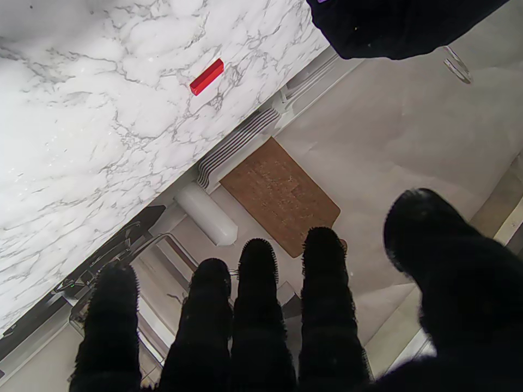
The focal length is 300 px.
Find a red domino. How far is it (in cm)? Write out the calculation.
Pixel: (216, 68)
Endpoints: (191, 91), (223, 63)
Size in the image = sqrt((223 - 191)^2 + (91 - 63)^2) = 43 px
Actual size: about 4.6 cm
Depth = focal length * actual size / size in the image = 300 * 4.6 / 43 = 32.1 cm
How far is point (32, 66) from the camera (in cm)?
15.5
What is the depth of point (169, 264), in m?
0.648
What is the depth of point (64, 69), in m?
0.172
